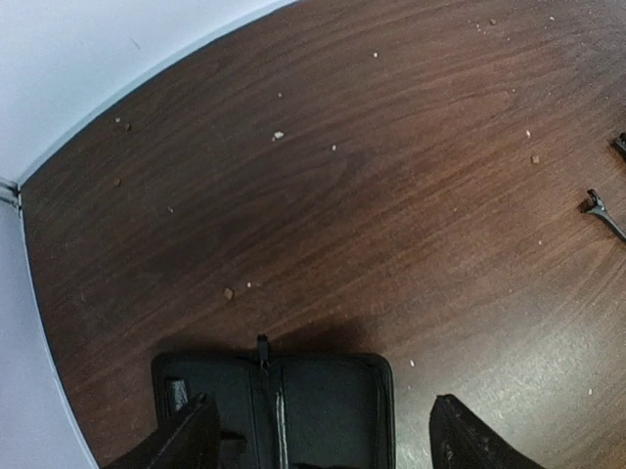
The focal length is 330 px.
- the black case at (300,410) depth along approach from the fingertips: 10.7 cm
- side offset from the jaws to the black case at (300,410): left by 1.9 cm
